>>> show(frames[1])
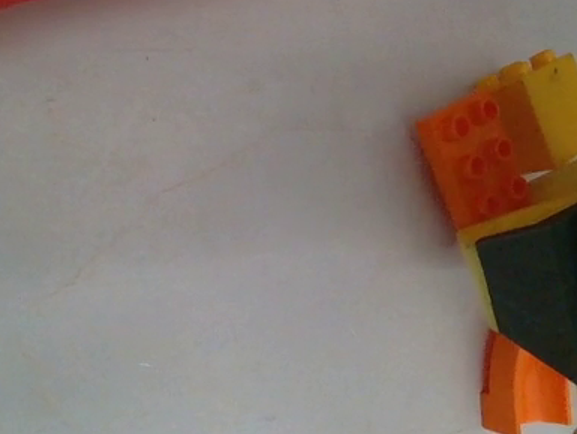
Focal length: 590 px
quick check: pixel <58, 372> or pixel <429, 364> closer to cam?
pixel <58, 372>
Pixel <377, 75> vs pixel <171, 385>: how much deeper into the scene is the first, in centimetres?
around 4.6cm
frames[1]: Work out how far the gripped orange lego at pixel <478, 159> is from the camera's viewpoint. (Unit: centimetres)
around 23.3cm
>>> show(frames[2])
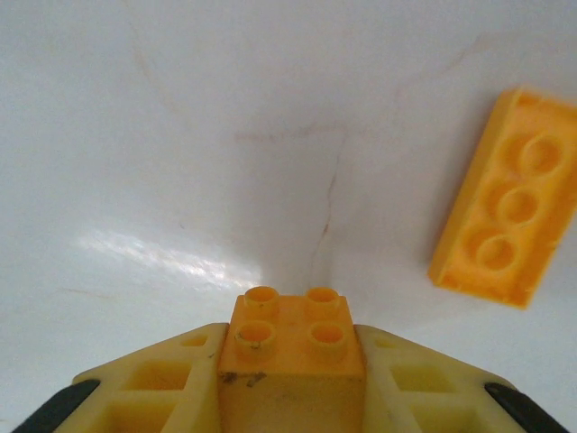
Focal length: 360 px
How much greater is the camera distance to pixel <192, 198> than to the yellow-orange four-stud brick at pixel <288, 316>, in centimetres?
around 3.4cm
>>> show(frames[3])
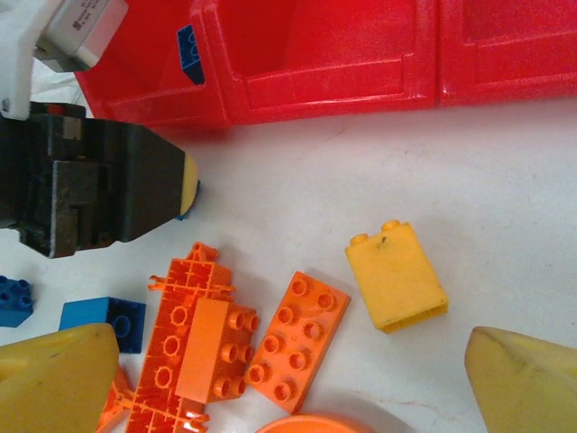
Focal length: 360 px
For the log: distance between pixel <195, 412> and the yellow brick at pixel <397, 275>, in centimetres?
around 12.1cm
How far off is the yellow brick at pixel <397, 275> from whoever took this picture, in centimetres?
around 15.0cm
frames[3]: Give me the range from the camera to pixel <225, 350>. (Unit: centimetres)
around 17.2cm
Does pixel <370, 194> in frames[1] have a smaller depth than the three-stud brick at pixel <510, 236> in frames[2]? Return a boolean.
false
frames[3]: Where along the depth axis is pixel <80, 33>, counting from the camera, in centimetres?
around 16.0cm
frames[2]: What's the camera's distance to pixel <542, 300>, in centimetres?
around 12.8cm
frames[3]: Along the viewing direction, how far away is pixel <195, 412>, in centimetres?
around 17.6cm
